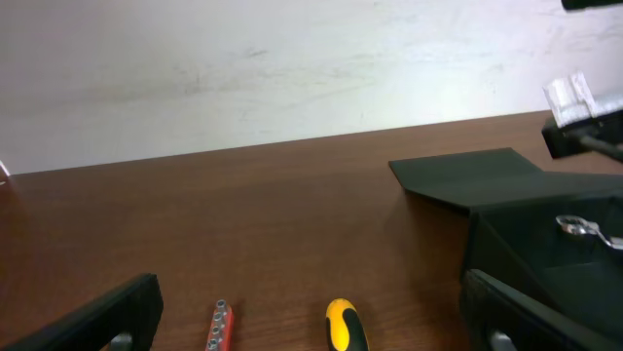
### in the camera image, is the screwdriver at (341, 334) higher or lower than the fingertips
lower

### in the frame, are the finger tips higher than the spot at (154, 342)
yes

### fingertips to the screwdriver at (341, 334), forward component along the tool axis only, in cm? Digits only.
8.8

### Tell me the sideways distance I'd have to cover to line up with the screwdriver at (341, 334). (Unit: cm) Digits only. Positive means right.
2.2

